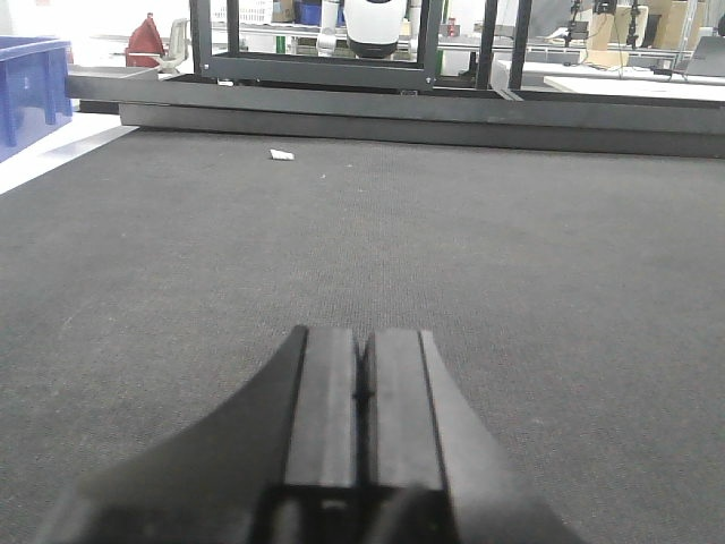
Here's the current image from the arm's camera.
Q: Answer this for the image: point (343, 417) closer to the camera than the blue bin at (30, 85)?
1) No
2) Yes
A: 2) Yes
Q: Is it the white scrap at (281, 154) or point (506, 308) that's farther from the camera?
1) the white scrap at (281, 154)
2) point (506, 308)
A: 1) the white scrap at (281, 154)
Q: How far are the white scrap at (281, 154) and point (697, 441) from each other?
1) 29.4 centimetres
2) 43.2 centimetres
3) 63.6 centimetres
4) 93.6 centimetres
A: 3) 63.6 centimetres
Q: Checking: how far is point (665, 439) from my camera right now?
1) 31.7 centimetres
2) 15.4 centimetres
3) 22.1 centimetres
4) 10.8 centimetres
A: 1) 31.7 centimetres
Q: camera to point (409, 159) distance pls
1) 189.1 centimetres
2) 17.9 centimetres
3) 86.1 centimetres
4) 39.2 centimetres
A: 3) 86.1 centimetres
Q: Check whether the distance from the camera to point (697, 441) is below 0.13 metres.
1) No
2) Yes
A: 1) No
